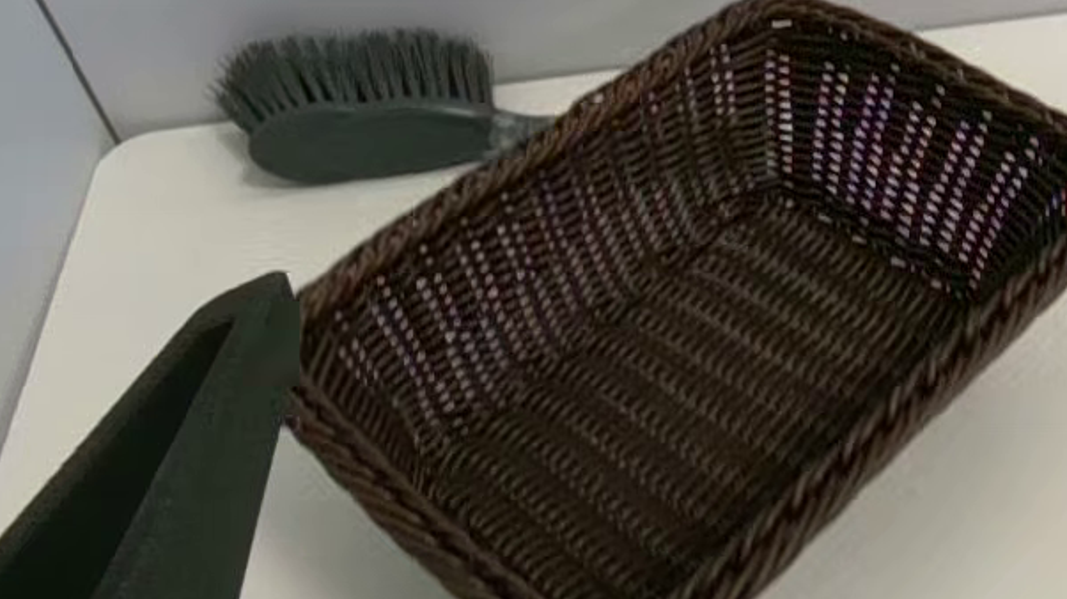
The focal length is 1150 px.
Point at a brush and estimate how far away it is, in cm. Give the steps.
Location: (371, 105)
Opposite edges: (226, 117), (494, 91)
Apparent size = √((494 − 226)² + (117 − 91)²) = 269 px
True size ≈ 15.0 cm
Depth = focal length × true size ÷ apparent size = 1150 × 15.0 ÷ 269 = 64.1 cm
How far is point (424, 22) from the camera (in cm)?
63.1
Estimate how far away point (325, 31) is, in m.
0.630
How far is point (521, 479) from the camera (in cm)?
46.7
